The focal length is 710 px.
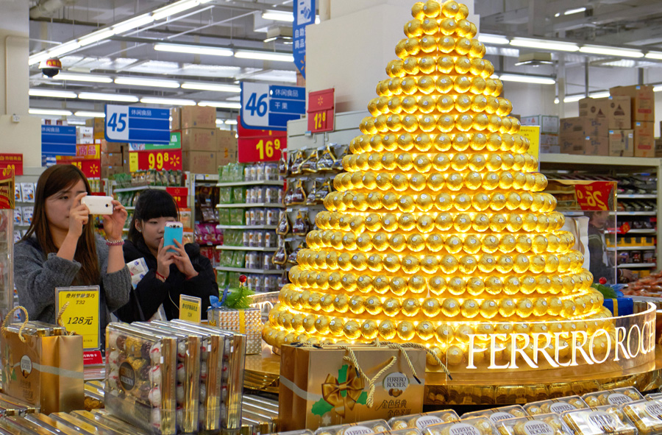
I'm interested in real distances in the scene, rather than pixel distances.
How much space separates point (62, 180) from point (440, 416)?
1.66 metres

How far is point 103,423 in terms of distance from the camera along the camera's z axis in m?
1.78

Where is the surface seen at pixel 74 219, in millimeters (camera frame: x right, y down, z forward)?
(-894, 8, 2461)

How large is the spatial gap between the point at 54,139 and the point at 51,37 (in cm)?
225

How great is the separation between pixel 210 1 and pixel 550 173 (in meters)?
5.23

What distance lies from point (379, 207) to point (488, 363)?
691 mm

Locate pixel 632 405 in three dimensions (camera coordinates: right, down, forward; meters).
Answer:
(0.83, 0.52, 1.95)

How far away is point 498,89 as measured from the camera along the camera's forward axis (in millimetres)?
2795

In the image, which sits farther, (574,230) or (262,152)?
(262,152)

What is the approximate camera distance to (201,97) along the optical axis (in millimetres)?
23156

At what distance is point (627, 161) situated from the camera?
8961 mm

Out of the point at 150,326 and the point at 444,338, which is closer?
the point at 150,326

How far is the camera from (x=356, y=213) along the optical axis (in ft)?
8.98

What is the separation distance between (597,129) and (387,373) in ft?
26.4

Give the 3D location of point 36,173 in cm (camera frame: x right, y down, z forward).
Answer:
(-455, -68, 1089)

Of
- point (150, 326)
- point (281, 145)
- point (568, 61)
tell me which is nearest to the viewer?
point (150, 326)

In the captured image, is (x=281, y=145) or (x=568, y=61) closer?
(x=281, y=145)

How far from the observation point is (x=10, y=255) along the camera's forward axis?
232cm

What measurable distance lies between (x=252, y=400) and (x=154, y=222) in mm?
1501

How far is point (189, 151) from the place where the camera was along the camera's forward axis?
11.7 m

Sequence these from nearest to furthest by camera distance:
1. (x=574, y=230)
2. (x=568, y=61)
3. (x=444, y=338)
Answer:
(x=444, y=338) < (x=574, y=230) < (x=568, y=61)

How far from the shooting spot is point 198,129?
39.0 ft

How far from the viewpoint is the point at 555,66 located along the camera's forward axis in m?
18.7
